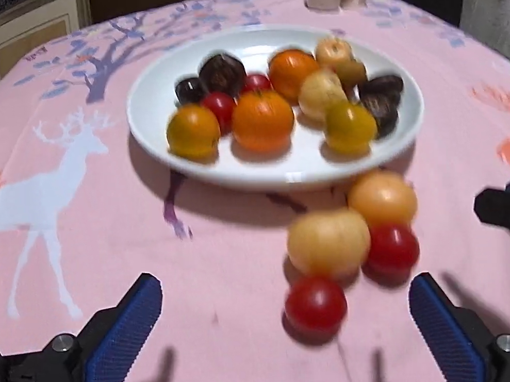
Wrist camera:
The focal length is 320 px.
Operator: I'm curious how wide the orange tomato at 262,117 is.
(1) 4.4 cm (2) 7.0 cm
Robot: 1
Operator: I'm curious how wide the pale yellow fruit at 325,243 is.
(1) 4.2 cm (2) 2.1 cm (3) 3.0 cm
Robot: 1
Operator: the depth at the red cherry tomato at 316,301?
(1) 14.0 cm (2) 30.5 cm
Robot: 1
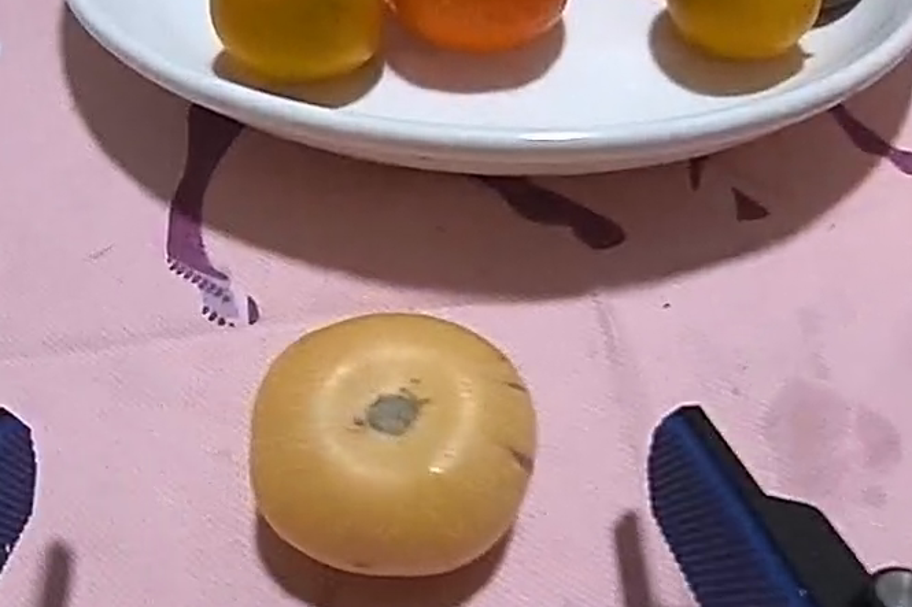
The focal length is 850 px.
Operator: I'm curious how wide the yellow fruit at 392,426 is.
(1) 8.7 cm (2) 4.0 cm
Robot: 2
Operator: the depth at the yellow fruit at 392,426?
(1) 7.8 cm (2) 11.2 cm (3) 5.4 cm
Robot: 2
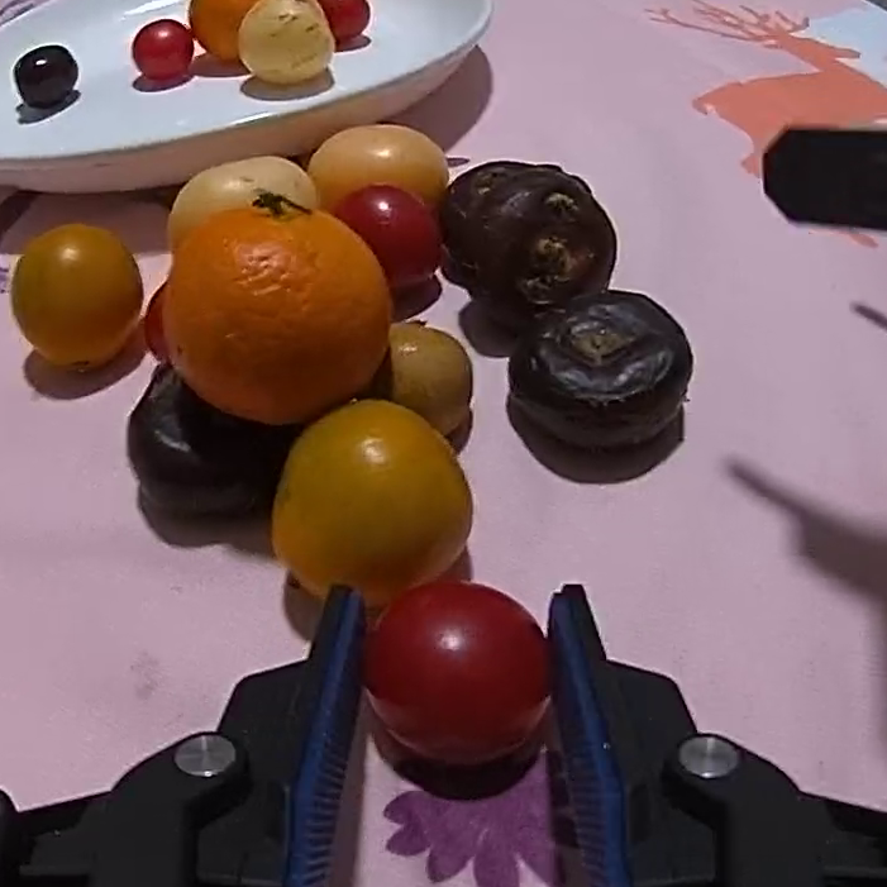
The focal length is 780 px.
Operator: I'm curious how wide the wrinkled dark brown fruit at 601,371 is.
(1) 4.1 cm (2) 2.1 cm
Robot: 1
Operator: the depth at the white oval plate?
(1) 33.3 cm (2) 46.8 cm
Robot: 1
